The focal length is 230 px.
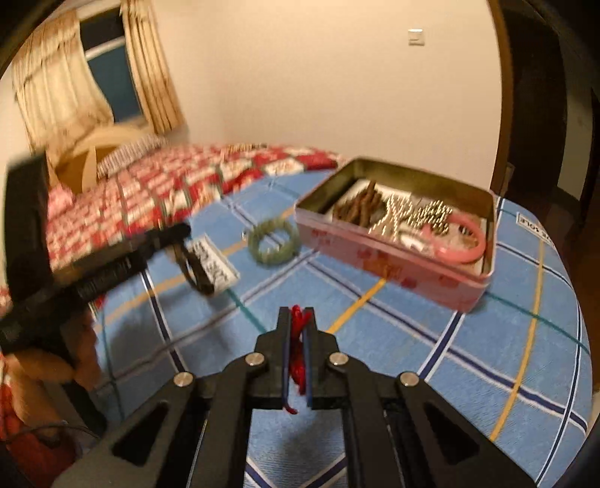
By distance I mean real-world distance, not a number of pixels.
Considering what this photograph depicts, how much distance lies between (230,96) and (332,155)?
5.534ft

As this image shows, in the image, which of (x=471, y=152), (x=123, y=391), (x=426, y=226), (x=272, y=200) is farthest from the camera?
(x=471, y=152)

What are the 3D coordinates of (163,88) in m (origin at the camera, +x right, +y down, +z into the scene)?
(-1.155, -1.499, 1.388)

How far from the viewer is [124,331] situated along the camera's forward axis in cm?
18.0

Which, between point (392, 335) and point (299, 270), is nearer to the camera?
point (392, 335)

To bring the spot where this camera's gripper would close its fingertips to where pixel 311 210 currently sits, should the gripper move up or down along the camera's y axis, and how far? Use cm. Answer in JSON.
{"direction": "up", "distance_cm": 8.8}

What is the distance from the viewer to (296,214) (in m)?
0.22

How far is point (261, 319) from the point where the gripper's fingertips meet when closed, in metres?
0.07

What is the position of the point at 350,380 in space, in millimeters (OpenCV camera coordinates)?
(19, 41, 66)

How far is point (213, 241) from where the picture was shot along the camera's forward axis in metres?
0.28

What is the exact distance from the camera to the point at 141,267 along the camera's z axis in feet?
0.36

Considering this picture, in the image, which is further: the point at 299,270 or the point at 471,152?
the point at 471,152

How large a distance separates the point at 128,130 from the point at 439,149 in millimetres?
2285

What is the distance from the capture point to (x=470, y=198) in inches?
8.25

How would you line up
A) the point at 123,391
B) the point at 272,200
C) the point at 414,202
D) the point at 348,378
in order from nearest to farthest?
the point at 348,378 → the point at 123,391 → the point at 414,202 → the point at 272,200

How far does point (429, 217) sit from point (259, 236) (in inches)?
7.83

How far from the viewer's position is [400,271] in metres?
0.18

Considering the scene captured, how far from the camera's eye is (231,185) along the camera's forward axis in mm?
422

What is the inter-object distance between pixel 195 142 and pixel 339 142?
1.48 m

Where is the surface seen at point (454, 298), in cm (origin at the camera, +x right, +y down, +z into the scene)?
(13.0, 3.4, 14.9)

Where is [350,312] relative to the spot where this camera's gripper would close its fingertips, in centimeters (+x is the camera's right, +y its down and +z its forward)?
(4.5, 0.8, 4.7)

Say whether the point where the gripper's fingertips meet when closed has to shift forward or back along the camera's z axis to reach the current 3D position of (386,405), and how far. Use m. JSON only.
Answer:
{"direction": "back", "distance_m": 0.066}

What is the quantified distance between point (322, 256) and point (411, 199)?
0.494 feet

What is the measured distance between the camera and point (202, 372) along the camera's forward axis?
0.494ft

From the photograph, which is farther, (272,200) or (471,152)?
(471,152)

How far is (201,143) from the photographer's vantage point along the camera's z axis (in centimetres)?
200.0

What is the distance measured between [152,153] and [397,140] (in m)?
1.67
